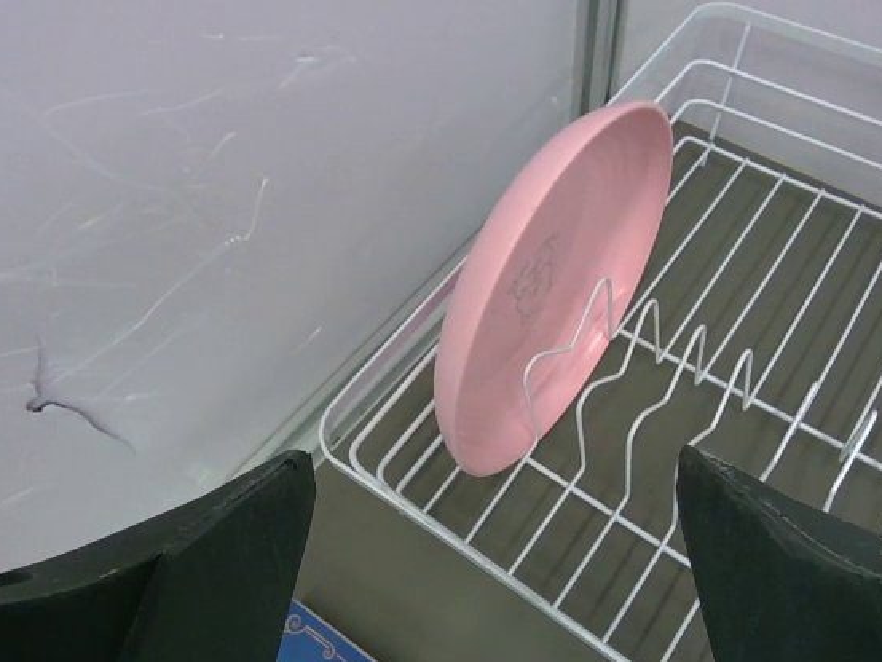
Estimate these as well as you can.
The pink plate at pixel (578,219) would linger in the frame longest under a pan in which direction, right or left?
right
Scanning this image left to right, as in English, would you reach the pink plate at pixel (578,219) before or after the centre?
after
